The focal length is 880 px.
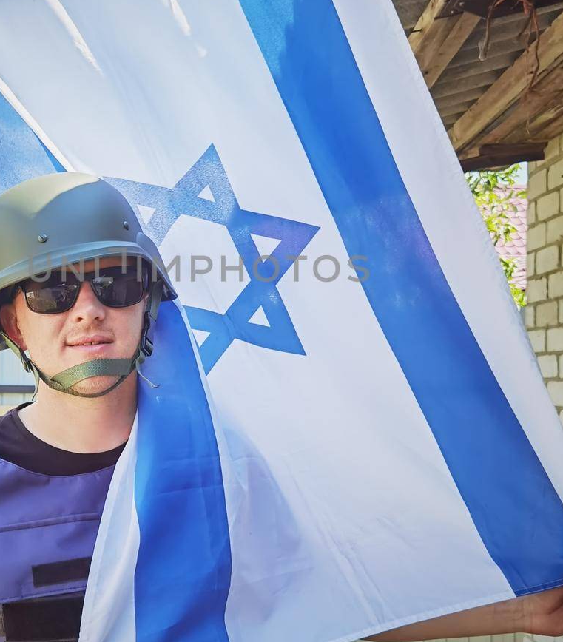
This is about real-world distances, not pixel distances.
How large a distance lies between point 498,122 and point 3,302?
3.50 m

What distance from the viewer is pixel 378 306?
1.84m

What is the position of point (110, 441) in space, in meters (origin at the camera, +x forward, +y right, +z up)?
(1.76, -0.35, -0.24)

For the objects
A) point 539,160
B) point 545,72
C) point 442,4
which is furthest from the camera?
point 539,160

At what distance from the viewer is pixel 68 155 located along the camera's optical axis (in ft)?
6.07

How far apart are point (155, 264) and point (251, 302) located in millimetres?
233

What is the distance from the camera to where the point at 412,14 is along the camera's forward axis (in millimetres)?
3114

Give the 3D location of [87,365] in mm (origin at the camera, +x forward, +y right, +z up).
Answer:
(1636, -366, -84)

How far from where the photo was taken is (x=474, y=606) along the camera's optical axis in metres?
1.76

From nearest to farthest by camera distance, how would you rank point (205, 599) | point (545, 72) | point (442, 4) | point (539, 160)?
point (205, 599) → point (442, 4) → point (545, 72) → point (539, 160)

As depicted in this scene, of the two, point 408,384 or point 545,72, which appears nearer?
point 408,384

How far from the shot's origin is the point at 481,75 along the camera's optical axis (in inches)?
159

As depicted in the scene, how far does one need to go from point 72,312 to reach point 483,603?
3.17 ft

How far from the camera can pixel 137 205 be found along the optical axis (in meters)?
1.84

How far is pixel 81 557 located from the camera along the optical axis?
1661mm

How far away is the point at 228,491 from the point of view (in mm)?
1705

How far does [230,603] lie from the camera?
166cm

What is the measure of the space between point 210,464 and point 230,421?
11 centimetres

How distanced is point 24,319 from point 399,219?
792mm

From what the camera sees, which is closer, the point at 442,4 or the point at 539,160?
the point at 442,4

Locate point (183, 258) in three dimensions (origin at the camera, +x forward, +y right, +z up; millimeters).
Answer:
(1845, -209, 133)

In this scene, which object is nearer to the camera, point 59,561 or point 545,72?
point 59,561

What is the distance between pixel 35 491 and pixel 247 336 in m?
0.52
